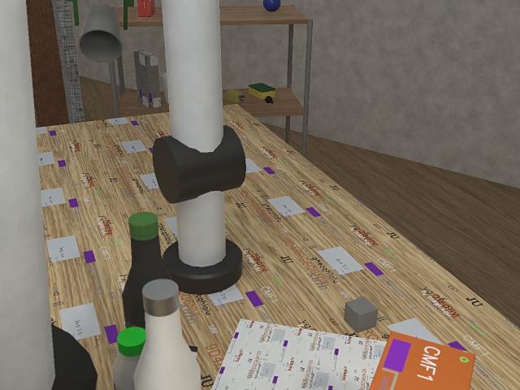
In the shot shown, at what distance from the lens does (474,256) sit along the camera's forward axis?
7.125 feet

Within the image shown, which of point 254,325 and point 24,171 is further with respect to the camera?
point 254,325

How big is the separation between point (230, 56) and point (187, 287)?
9.125 feet

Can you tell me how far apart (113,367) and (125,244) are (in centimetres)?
41.2

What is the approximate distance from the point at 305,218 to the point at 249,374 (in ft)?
1.351

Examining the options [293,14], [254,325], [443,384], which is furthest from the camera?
[293,14]

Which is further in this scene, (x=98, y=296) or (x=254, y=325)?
(x=98, y=296)

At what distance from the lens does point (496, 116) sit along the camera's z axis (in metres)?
2.650

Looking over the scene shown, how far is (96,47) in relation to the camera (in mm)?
1100

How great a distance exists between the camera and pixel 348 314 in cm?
79.4

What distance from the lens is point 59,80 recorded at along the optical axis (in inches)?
115.27

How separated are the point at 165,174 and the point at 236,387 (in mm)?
302

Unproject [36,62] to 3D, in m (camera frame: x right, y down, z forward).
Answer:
(-1.101, -0.652, 2.852)

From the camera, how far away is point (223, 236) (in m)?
0.869

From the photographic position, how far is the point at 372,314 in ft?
2.571

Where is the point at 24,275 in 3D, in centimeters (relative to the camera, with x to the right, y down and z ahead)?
(-15.2, 5.2, 37.3)

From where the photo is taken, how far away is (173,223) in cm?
105.2
